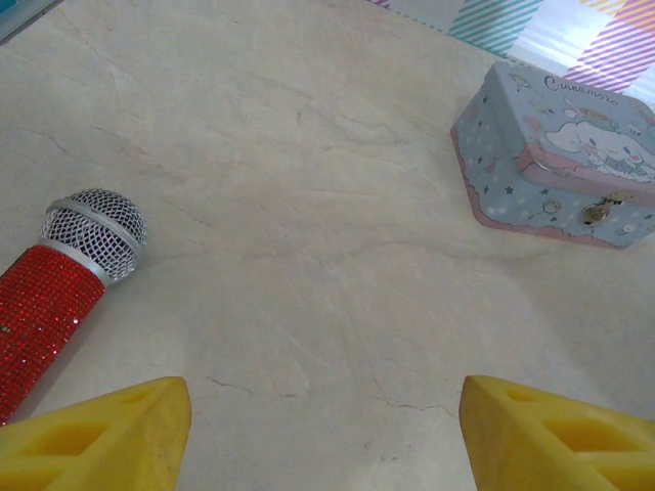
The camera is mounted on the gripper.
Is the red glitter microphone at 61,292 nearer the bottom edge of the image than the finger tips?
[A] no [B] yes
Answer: A
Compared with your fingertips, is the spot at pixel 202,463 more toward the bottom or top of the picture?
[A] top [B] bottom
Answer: B
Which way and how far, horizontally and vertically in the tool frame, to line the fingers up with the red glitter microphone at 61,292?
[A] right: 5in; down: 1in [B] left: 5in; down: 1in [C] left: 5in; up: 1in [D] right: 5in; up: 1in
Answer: B
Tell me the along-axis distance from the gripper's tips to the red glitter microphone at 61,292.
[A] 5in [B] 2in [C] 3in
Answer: C
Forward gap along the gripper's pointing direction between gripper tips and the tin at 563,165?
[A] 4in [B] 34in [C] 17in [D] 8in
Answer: D
